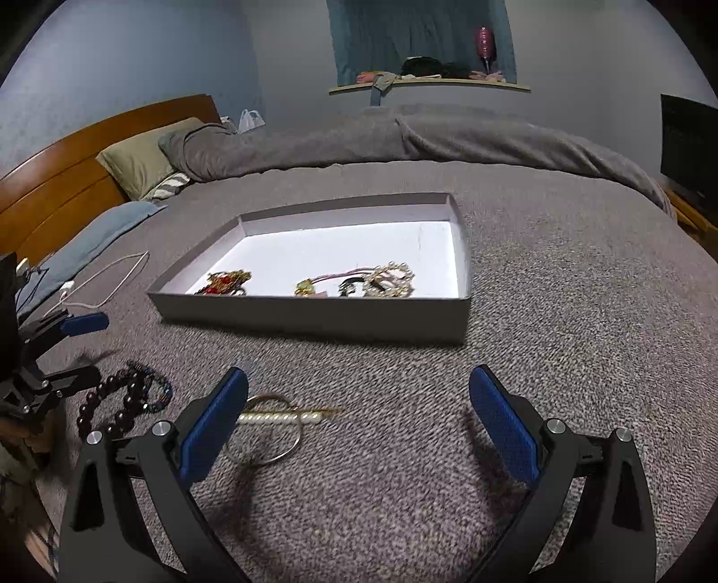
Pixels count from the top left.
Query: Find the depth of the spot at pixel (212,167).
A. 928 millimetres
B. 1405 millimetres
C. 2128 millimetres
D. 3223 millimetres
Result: A
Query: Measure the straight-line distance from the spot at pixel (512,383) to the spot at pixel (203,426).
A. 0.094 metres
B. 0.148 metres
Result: B
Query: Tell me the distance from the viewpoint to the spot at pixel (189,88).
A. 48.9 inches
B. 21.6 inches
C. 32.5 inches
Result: A
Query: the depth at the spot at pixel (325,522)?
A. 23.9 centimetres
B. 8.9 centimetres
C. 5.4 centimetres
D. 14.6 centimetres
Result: B
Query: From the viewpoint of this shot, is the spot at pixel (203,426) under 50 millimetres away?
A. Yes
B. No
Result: B
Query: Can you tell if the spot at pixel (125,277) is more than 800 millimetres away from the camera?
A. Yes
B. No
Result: B
